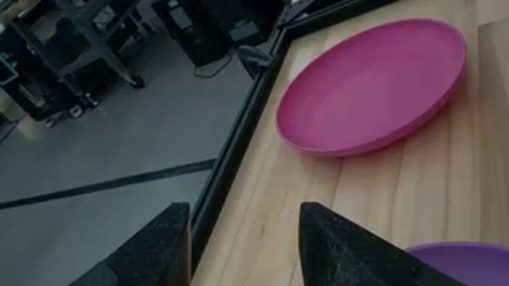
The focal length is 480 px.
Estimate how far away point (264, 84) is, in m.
0.633
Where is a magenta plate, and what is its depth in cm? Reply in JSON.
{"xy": [378, 83], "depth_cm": 50.2}
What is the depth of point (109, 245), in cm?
233.4
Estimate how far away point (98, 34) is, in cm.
374.7
